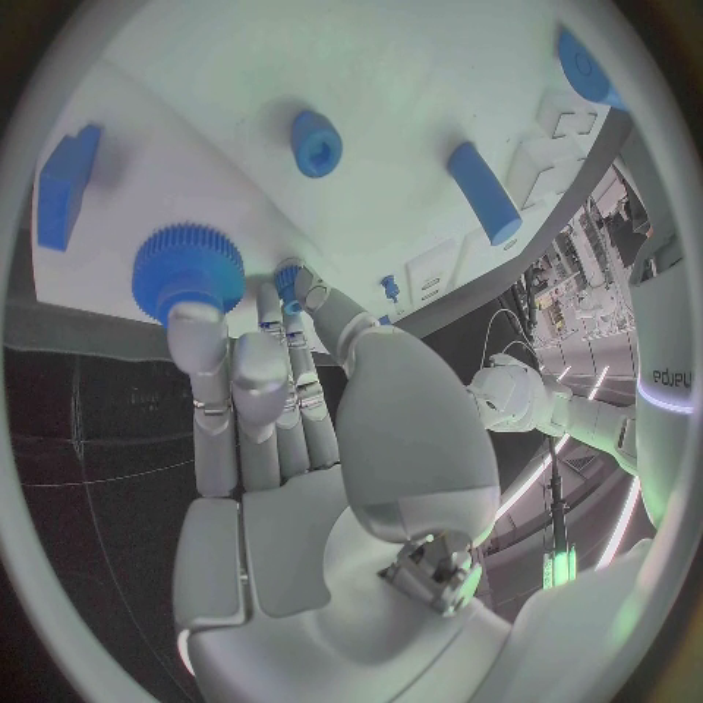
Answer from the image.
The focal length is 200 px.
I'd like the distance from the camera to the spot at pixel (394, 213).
9.2 centimeters.
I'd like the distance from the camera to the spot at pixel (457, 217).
12.6 centimeters.
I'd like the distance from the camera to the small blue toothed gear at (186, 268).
7.0 centimeters.
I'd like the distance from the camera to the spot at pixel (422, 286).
21.4 centimeters.
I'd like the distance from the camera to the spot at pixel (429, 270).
18.3 centimeters.
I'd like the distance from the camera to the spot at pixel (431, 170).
6.9 centimeters.
